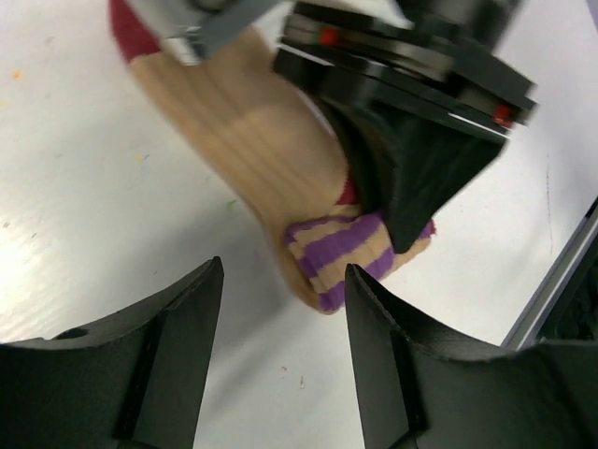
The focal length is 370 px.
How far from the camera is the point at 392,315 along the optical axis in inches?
3.61

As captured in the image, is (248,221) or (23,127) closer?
(23,127)

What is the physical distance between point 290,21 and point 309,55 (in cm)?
2.0

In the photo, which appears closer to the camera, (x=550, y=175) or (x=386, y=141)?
(x=386, y=141)

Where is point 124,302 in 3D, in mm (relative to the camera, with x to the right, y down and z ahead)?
(-80, 35, 167)

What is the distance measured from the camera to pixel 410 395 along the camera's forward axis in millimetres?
63

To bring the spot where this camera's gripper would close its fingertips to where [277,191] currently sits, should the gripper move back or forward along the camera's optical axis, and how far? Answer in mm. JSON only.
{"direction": "forward", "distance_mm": 47}

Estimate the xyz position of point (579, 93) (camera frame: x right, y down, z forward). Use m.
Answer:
(0.321, -0.152, 0.411)

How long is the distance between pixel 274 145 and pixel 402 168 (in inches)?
2.84

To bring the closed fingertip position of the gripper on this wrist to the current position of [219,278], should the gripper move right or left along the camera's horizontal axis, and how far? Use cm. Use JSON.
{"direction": "left", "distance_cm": 2.5}

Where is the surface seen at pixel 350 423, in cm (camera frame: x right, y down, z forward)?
(3.2, 11.9, 22.0)

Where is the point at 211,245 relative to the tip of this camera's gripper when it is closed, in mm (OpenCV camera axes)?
(-39, -8, 40)

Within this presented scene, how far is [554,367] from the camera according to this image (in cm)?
3.3

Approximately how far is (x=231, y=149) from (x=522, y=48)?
34.0cm

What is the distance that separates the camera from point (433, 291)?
0.264m

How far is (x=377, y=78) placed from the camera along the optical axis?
0.113 m

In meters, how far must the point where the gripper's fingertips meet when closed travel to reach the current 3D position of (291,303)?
0.064

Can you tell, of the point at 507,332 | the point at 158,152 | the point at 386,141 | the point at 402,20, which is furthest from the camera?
the point at 507,332

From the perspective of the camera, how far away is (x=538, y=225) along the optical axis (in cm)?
34.1

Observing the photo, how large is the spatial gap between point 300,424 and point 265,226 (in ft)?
0.369

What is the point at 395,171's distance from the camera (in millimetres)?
155

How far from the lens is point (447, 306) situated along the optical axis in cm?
27.0

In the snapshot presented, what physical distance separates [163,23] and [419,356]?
0.102 meters

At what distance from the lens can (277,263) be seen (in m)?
0.206

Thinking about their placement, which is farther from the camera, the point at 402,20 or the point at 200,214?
the point at 200,214

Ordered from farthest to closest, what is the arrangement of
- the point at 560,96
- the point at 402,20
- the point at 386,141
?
the point at 560,96, the point at 386,141, the point at 402,20

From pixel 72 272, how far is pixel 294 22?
140 mm
